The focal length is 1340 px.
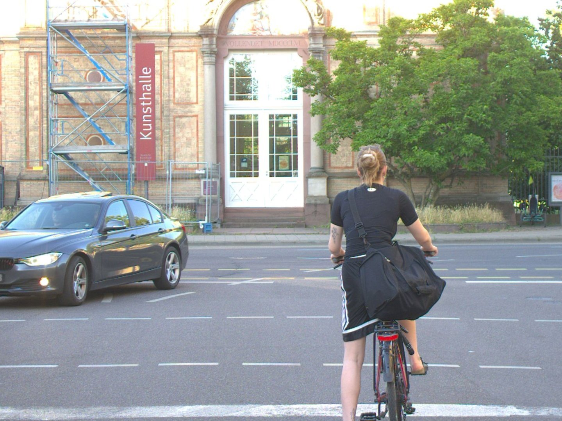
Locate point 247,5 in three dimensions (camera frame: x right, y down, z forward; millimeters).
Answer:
(-1130, -6807, 44677)

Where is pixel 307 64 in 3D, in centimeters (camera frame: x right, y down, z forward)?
(88, -488, 4499)

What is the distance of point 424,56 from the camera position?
44.7 m

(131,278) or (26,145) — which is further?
(26,145)

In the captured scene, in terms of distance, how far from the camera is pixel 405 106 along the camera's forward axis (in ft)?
132

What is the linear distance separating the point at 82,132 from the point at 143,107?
2150 millimetres

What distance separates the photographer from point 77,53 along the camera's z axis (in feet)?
147

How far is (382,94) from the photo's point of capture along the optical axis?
147 feet

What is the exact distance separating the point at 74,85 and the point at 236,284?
23090 millimetres

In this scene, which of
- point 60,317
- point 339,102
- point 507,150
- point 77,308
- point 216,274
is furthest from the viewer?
point 507,150

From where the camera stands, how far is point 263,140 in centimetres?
4516

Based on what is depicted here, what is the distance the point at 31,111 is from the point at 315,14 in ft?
33.6

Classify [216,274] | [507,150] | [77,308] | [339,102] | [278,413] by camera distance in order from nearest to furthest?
1. [278,413]
2. [77,308]
3. [216,274]
4. [339,102]
5. [507,150]

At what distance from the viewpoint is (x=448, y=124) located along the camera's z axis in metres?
41.3

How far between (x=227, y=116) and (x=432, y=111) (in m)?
8.05

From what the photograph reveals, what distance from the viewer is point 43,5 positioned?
4475 cm

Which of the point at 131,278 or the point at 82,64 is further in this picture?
the point at 82,64

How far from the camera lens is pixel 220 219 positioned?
4055 centimetres

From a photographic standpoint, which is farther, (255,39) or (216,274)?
(255,39)

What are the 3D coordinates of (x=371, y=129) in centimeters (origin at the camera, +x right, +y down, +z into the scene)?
(302, -270, 4465)

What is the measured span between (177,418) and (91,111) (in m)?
36.7

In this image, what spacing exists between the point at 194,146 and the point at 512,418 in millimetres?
36428

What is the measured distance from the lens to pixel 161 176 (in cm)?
4147
